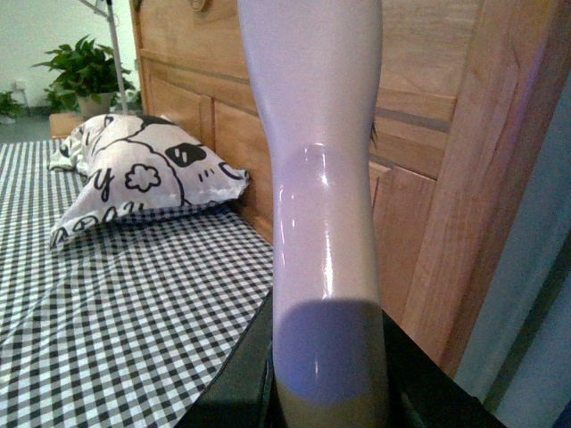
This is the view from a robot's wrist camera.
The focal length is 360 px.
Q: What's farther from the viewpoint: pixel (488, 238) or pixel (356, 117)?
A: pixel (488, 238)
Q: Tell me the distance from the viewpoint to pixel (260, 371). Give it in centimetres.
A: 6.6
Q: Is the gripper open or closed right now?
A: Closed around a pale object
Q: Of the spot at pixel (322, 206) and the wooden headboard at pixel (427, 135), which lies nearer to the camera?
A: spot at pixel (322, 206)
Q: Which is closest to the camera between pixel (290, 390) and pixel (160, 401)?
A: pixel (290, 390)
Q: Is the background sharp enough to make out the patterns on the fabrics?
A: Yes, the background is sharp enough that the checks on the bedding and the drawings on the pillow are easy to see.
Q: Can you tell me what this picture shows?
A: A smooth, glossy pale object stands upright close to the camera in a dark gripper, with a checkered bed, a black-and-white cartoon pillow, a wooden headboard and a potted plant behind it.
